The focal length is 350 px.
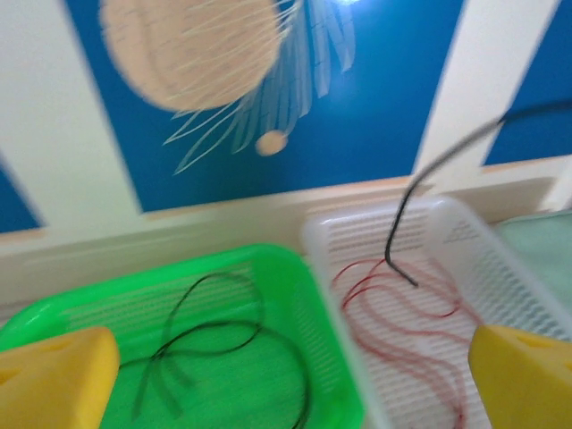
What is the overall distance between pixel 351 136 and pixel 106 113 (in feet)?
0.998

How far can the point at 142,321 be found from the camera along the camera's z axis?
472 millimetres

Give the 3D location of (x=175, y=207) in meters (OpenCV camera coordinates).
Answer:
(-0.156, -0.009, 0.495)

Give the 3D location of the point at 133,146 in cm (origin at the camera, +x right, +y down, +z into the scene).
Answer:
(-18.4, -8.2, 42.0)

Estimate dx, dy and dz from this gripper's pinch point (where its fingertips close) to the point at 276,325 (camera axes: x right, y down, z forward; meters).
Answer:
(-0.016, 0.123, 0.403)

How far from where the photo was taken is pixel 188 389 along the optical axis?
435 mm

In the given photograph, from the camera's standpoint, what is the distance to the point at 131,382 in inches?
17.30

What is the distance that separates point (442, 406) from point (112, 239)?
490mm

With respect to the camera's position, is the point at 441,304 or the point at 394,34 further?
the point at 441,304

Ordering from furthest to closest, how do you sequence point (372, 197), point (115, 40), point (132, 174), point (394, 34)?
point (372, 197) > point (132, 174) > point (394, 34) > point (115, 40)

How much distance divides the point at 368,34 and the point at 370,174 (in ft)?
0.673

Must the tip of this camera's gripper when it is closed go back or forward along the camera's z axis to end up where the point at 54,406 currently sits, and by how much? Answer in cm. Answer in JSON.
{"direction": "back", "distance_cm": 2.2}

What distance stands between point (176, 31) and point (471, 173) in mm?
494

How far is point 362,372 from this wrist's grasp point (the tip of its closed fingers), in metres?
0.299

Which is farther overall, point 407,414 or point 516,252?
point 516,252

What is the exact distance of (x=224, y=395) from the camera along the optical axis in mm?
430

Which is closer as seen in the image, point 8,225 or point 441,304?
point 8,225

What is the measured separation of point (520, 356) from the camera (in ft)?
0.244

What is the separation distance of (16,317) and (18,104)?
23.9 cm

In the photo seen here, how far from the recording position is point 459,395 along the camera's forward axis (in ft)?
1.405

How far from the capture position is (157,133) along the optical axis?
417 millimetres

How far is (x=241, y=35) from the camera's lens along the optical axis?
365 millimetres

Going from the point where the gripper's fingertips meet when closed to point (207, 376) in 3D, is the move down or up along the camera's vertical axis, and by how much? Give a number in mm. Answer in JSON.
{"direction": "down", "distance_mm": 173}

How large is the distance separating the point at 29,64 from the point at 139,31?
0.367ft

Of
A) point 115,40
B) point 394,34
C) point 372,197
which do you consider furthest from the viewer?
point 372,197

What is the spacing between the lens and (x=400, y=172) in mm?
549

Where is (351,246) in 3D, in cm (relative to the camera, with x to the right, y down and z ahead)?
(10.3, 5.1, 55.5)
